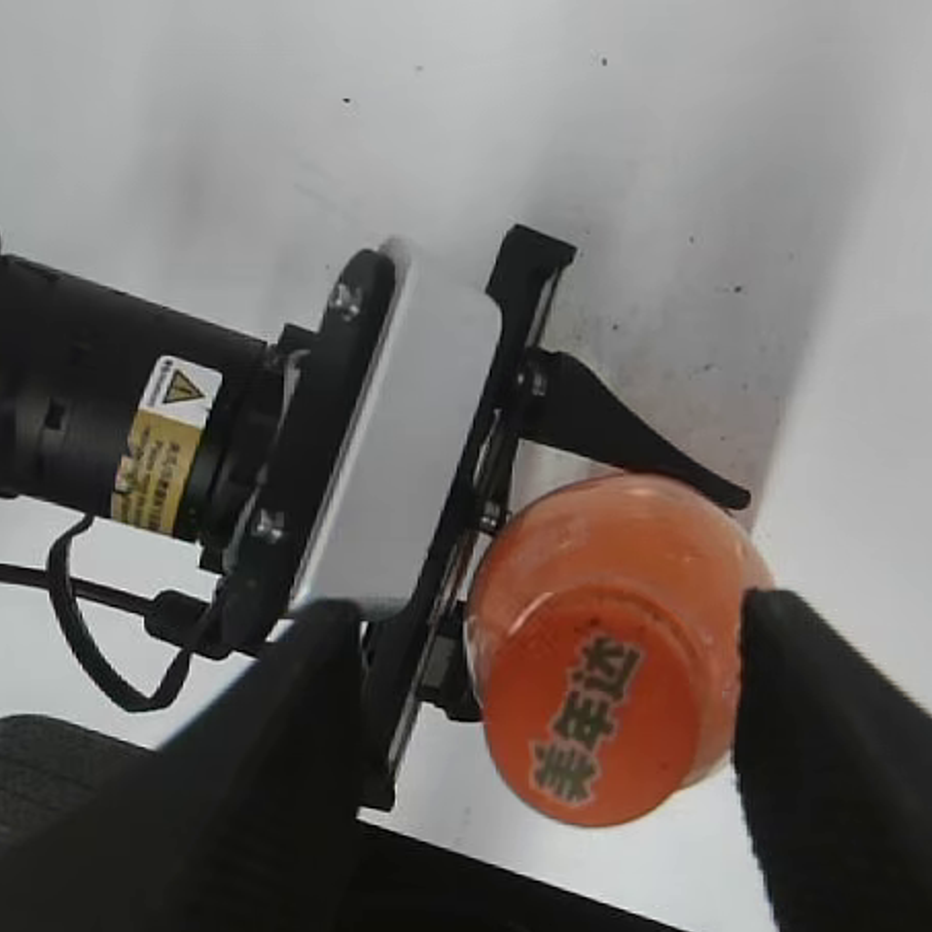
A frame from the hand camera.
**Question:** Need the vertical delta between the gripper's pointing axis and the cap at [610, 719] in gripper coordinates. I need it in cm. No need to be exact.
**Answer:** Down: 3 cm

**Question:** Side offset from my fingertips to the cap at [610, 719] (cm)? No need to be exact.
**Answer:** Right: 1 cm

